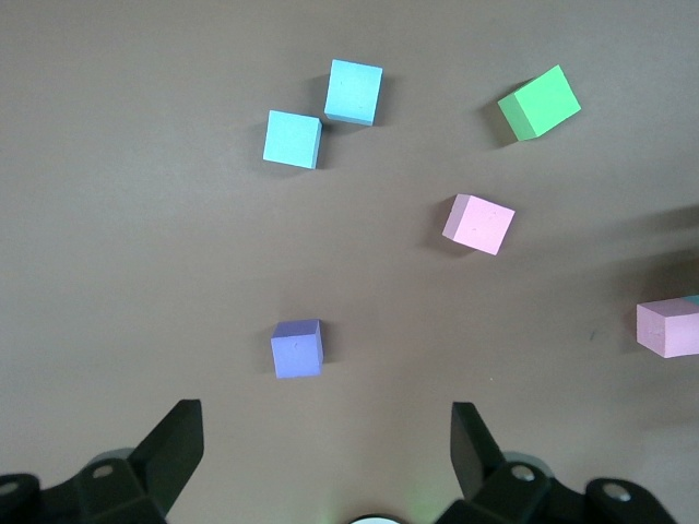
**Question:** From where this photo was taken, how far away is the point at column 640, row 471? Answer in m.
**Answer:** 0.673 meters.

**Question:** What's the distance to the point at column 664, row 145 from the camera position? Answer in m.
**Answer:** Its depth is about 0.568 meters.

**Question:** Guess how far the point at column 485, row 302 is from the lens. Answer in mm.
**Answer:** The camera is 614 millimeters from the point at column 485, row 302.

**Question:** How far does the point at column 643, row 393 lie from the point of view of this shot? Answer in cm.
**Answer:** About 64.4 centimeters from the camera.

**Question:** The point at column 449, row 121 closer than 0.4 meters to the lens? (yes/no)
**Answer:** No

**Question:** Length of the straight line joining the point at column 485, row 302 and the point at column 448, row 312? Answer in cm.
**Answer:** Around 5.5 centimeters, point to point.

